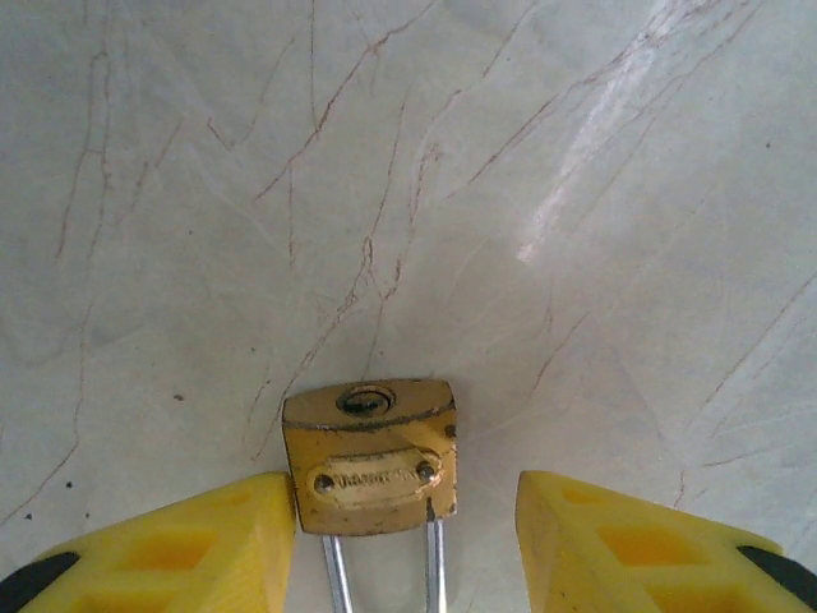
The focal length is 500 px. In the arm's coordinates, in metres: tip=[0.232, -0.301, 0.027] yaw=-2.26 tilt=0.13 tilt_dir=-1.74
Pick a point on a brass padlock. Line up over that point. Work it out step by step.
Brass padlock: at (370, 457)
Spot straight below the gripper: (405, 498)
Offset right in the picture: about -0.006 m
Offset up in the picture: about 0.013 m
Picture right, in the arm's axes = (cos(yaw), sin(yaw)) = (cos(-2.26), sin(-2.26)) = (-0.636, -0.772)
Picture up, in the arm's axes = (-sin(yaw), cos(yaw)) = (0.772, -0.636)
Move = offset right * picture right + offset up * picture up = -0.006 * (-0.636, -0.772) + 0.013 * (0.772, -0.636) = (0.014, -0.004) m
Goal = tip + move = (0.232, -0.301) + (0.014, -0.004) = (0.246, -0.305) m
Distance to move = sqrt(0.014^2 + (-0.004)^2) = 0.015 m
Lined up before the move (within 0.02 m)? 0.015 < 0.02, so yes
